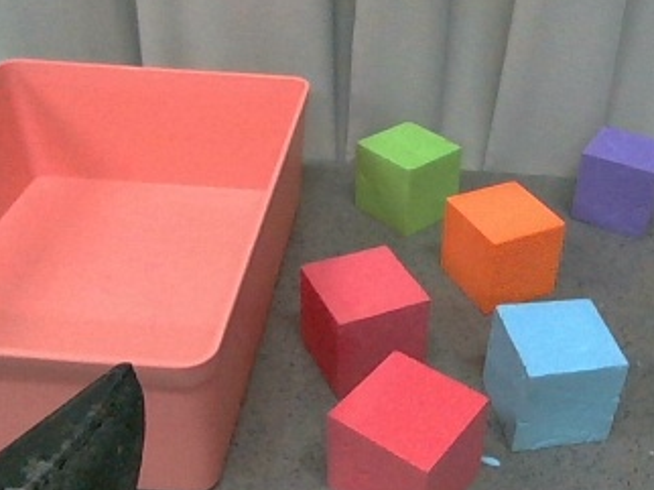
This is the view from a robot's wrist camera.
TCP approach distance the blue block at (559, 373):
10.3 inches
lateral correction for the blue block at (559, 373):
right
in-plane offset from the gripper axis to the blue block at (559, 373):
3.0 inches to the right, then 8.0 inches down
